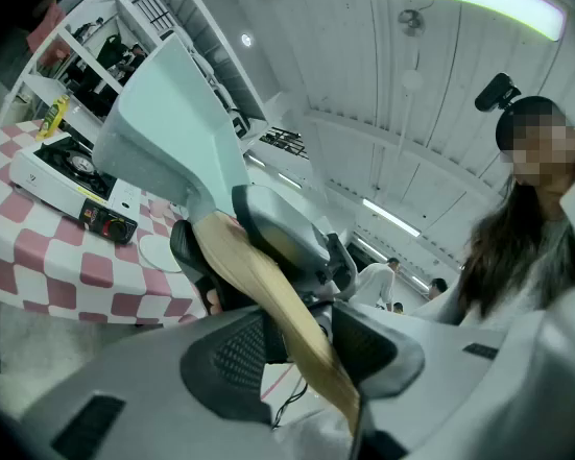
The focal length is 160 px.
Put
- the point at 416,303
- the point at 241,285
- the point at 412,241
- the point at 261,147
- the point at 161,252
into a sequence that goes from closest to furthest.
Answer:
the point at 241,285
the point at 161,252
the point at 412,241
the point at 416,303
the point at 261,147

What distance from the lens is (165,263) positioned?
38.5cm

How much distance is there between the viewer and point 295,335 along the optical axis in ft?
0.26

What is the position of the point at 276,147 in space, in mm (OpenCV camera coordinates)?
(-405, -2657, 4750)

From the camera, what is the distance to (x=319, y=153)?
3115 mm

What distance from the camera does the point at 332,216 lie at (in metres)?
4.38

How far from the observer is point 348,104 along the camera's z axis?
1680mm

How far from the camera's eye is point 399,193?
89.84 inches

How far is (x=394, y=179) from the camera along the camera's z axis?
83.76 inches

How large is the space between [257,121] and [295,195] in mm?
3266

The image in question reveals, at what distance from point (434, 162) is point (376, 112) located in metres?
0.92

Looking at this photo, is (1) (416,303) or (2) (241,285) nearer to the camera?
(2) (241,285)

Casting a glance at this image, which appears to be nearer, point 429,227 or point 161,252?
point 161,252

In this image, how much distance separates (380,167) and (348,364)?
279.1 centimetres

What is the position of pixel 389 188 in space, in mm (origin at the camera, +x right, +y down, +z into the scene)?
(1753, -729, 2339)

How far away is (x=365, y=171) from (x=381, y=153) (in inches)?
23.83

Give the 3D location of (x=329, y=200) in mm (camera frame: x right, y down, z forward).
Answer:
(1213, -860, 4445)

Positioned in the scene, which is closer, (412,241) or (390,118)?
(390,118)

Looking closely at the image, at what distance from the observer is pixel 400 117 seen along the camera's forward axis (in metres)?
1.28

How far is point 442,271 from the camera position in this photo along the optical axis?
261.5 centimetres

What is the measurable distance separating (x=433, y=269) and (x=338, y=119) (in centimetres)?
402.6

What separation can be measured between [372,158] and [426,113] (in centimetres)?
115.9

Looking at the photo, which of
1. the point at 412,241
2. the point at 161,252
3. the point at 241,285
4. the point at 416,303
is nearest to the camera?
the point at 241,285
